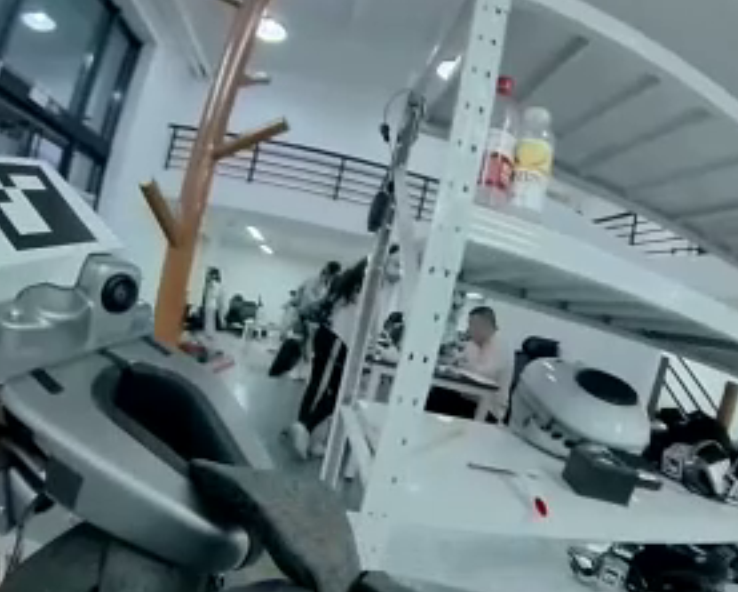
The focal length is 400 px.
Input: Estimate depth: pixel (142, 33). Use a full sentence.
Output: The estimated depth of pixel (142, 33) from the camera is 468.0 centimeters.
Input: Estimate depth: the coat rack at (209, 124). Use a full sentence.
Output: The estimated depth of the coat rack at (209, 124) from the camera is 44.1 centimeters.
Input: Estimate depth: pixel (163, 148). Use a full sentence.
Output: The estimated depth of pixel (163, 148) from the camera is 576.0 centimeters.
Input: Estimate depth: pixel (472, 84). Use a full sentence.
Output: The estimated depth of pixel (472, 84) from the camera is 55.5 centimeters.
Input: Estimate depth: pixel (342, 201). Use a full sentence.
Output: The estimated depth of pixel (342, 201) from the camera is 605.7 centimeters.
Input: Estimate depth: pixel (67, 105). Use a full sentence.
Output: The estimated depth of pixel (67, 105) from the camera is 399.0 centimeters.
